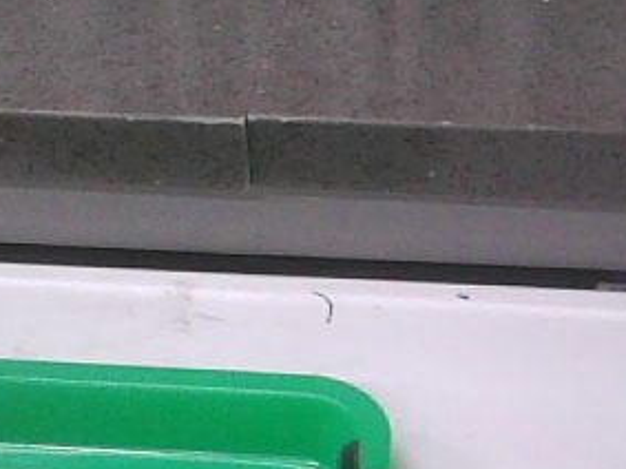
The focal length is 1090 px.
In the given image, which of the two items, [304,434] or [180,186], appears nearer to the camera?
[304,434]

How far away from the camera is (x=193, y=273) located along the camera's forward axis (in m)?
0.58

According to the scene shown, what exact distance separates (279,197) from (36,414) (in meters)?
0.17

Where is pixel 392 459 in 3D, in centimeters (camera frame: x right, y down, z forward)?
(3.4, 9.6, 46.0)

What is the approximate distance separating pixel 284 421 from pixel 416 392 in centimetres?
7.4

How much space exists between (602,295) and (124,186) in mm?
249

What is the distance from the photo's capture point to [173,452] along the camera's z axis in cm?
46.1

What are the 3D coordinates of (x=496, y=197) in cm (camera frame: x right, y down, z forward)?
(8.9, -1.8, 52.9)

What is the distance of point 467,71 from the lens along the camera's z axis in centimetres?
56.1

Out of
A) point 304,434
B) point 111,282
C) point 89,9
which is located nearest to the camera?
point 304,434

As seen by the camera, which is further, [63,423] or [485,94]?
[485,94]

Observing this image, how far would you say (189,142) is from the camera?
20.92 inches

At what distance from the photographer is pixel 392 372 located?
1.666ft

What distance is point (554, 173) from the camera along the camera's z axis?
51.7 cm

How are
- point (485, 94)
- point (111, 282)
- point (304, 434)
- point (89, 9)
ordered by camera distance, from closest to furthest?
point (304, 434) < point (485, 94) < point (111, 282) < point (89, 9)

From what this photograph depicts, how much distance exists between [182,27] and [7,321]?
0.19m

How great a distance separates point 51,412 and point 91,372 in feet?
0.08

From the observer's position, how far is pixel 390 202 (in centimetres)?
55.1

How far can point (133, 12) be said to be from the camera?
635mm

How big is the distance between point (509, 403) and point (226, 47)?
247 millimetres

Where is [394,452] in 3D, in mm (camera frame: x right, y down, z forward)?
(35, 93, 463)

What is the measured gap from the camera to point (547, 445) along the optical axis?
0.46 m

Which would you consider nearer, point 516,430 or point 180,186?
point 516,430
